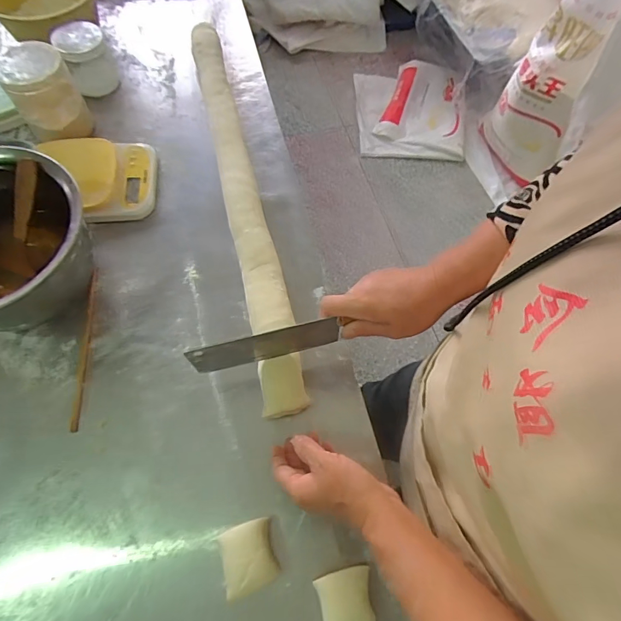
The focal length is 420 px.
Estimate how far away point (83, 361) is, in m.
0.567
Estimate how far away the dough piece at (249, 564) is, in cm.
46.1
